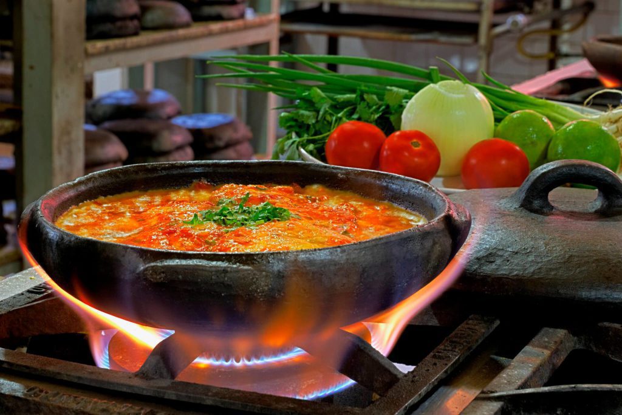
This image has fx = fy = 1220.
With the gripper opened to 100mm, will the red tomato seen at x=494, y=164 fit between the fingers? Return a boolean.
True
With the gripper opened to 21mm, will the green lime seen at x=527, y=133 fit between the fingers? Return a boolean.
False
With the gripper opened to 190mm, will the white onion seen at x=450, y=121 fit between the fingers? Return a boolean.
True
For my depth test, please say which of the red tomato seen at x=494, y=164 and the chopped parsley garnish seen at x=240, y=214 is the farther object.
The red tomato is further.
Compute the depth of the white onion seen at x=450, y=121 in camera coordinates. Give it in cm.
About 124.6cm from the camera.
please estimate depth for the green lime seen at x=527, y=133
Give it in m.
The depth is 1.245m.
